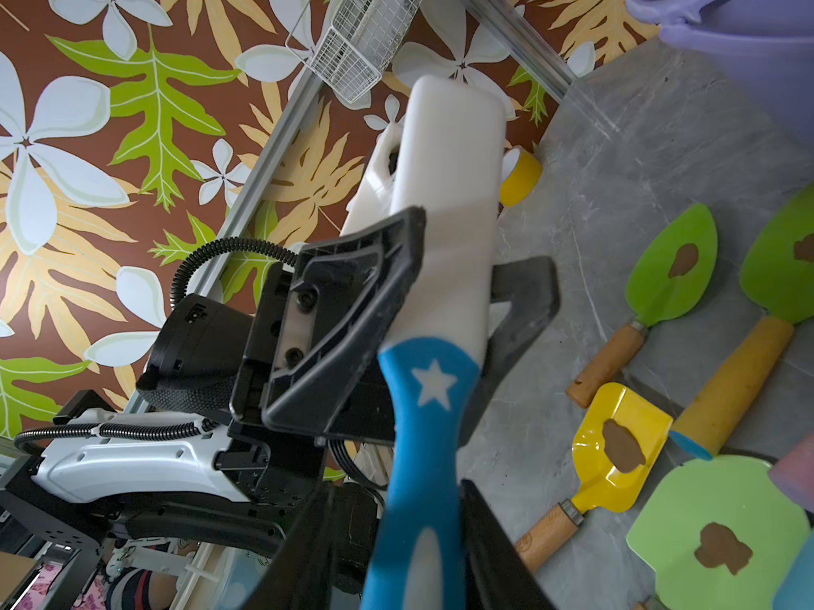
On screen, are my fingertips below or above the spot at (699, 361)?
below

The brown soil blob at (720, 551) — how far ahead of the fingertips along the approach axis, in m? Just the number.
0.066

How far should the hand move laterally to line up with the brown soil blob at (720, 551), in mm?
right 205

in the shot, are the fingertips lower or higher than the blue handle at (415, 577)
higher

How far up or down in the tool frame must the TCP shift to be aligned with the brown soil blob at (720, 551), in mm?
down 137

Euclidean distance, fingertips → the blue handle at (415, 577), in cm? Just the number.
3.0

